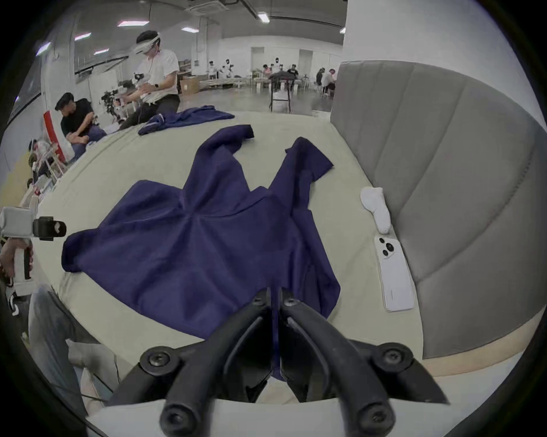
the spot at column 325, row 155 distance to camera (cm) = 51.5
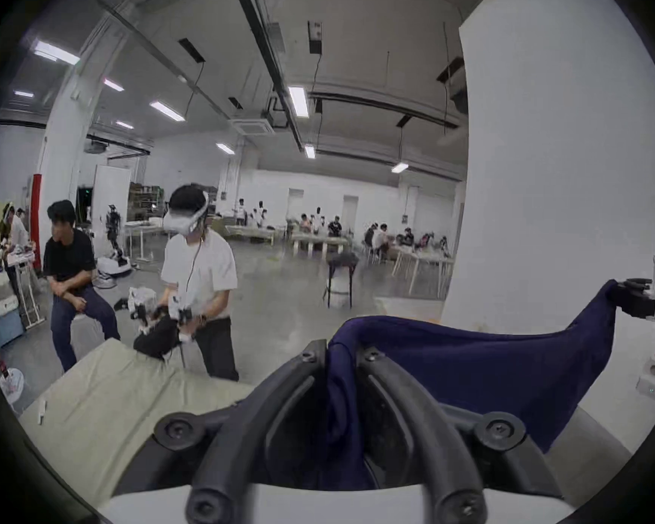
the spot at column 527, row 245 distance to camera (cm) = 65.6
